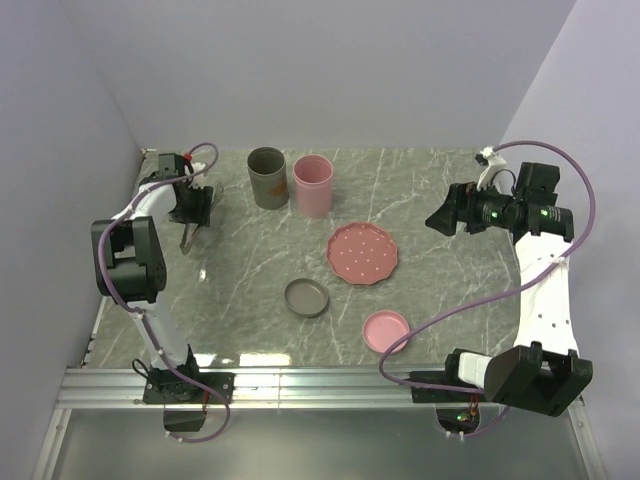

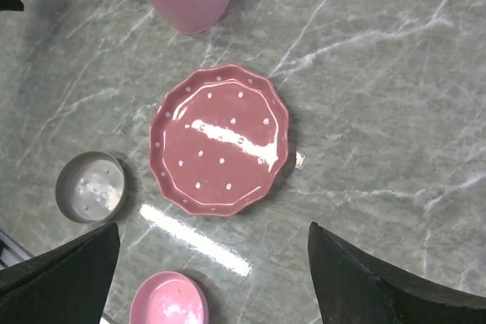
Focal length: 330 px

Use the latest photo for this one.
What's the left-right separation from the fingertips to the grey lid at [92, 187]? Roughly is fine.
left by 199 mm
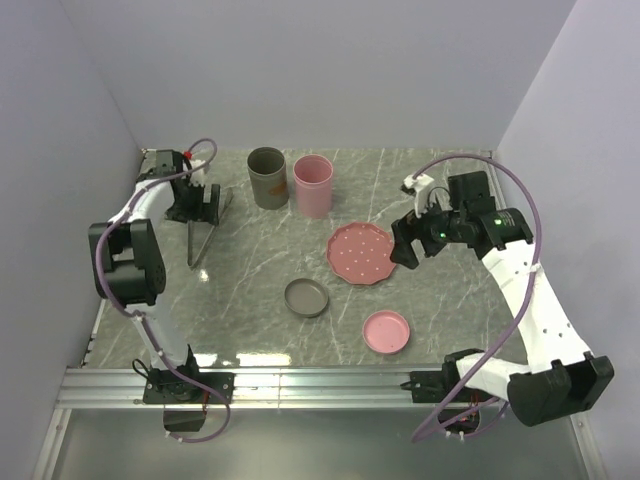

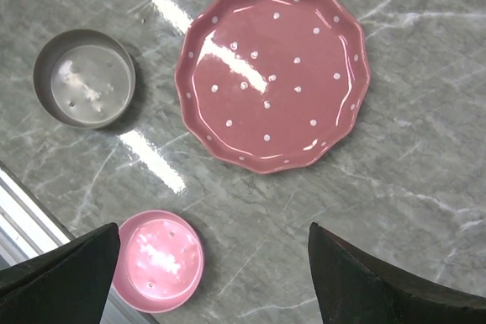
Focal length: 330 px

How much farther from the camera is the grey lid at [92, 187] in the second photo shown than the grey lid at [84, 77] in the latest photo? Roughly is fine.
123 mm
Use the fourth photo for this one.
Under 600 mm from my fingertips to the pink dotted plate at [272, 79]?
yes
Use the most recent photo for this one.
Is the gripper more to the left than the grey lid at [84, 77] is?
no
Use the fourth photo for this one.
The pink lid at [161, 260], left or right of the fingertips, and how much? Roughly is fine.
left by 68 mm
